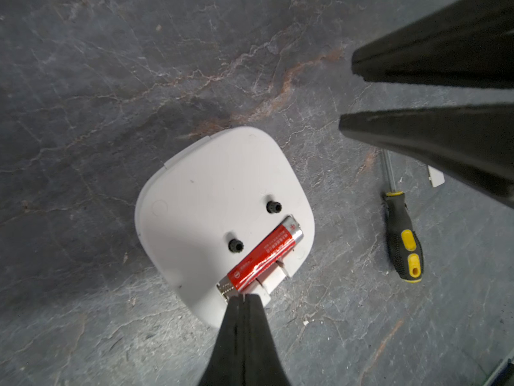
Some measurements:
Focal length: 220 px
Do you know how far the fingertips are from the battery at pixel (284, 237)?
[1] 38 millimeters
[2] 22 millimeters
1

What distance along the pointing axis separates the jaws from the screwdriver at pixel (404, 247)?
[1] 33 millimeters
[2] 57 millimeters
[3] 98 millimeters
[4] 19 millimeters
3

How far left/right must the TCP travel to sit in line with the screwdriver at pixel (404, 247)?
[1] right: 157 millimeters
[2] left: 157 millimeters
1

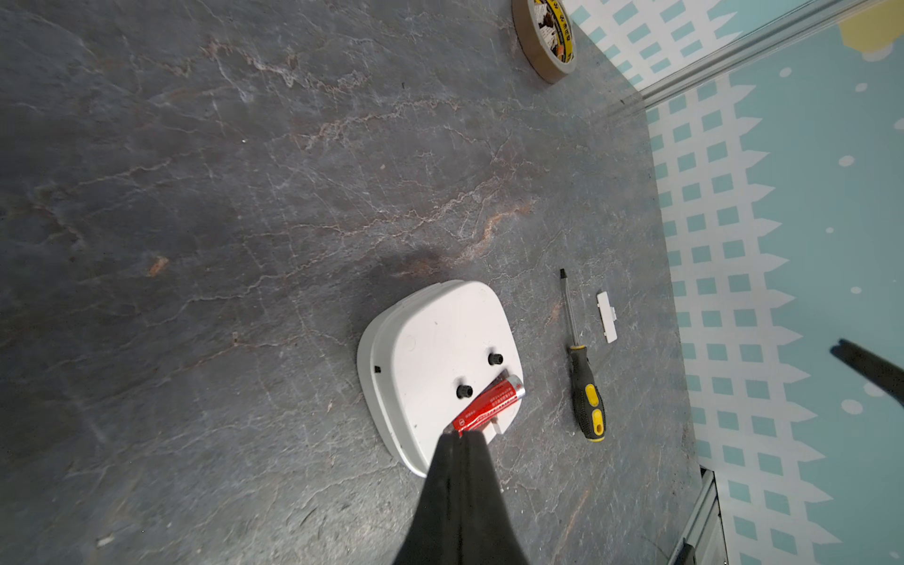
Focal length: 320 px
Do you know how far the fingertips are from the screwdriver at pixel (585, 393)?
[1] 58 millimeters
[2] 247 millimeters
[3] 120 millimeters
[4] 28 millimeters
2

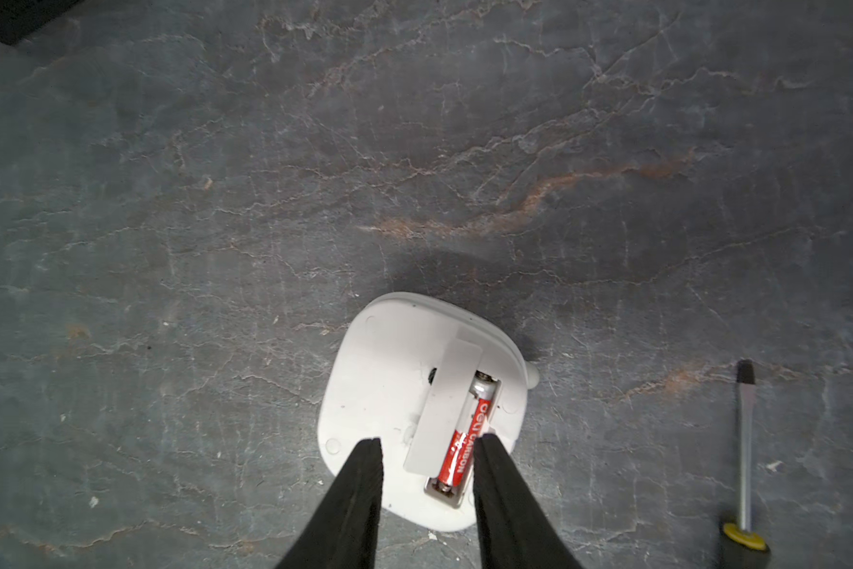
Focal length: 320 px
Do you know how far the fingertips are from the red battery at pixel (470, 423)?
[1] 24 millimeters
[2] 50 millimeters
2

